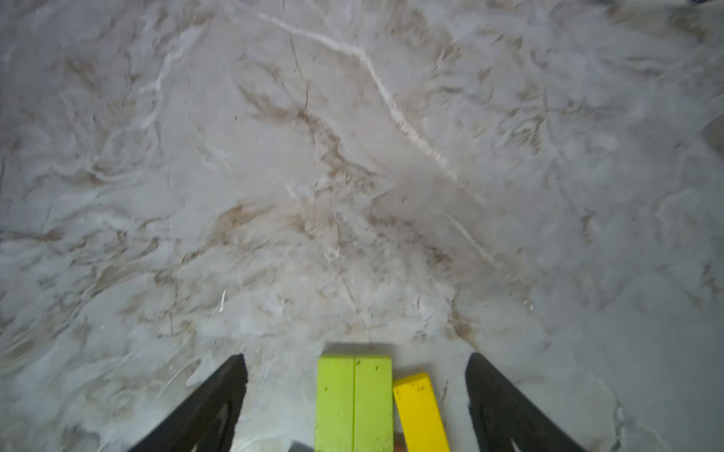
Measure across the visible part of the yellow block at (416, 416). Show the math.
Physical span ≈ 2.9 cm
Edges: (401, 421), (438, 411)
Span in pixels = √((438 − 401)² + (421 − 411)²) = 38 px
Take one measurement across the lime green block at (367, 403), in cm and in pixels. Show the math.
Physical span ≈ 2.9 cm
Edges: (354, 403), (392, 403)
Span in pixels = 392 − 354 = 38 px
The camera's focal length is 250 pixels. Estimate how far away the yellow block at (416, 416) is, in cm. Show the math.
Distance = focal length × physical span / span in pixels = 250 × 2.9 / 38 = 19.1 cm
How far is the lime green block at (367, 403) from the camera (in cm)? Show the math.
Distance = focal length × physical span / span in pixels = 250 × 2.9 / 38 = 19.1 cm
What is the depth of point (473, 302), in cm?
22.6
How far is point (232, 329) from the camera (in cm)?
22.7
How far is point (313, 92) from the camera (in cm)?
28.3
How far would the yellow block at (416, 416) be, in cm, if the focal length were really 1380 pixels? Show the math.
Distance = focal length × physical span / span in pixels = 1380 × 2.9 / 38 = 105.3 cm
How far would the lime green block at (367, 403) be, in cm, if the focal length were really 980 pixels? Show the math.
Distance = focal length × physical span / span in pixels = 980 × 2.9 / 38 = 74.8 cm
